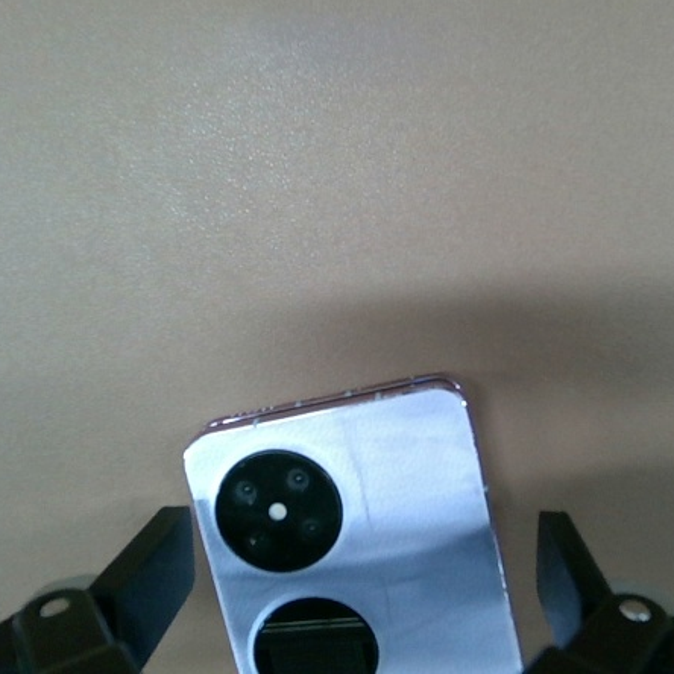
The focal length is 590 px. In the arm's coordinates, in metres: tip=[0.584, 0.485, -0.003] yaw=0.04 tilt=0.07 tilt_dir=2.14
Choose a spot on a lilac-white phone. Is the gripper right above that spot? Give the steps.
Lilac-white phone: at (352, 545)
Spot straight below the gripper: (370, 525)
Gap right in the picture ≈ -0.003 m
Gap up in the picture ≈ 0.001 m
Picture right, in the arm's axes = (cos(yaw), sin(yaw)) = (cos(0.04), sin(0.04)) = (0.999, 0.040)
Picture up, in the arm's axes = (-sin(yaw), cos(yaw)) = (-0.040, 0.999)
Move = gap right * picture right + gap up * picture up = -0.003 * (0.999, 0.040) + 0.001 * (-0.040, 0.999) = (-0.003, 0.001) m
New position = tip + move = (0.584, 0.485) + (-0.003, 0.001) = (0.581, 0.486) m
Length of the move = sqrt((-0.003)^2 + 0.001^2) = 0.003 m
Lined up (within 0.02 m)? 0.003 < 0.02, so yes
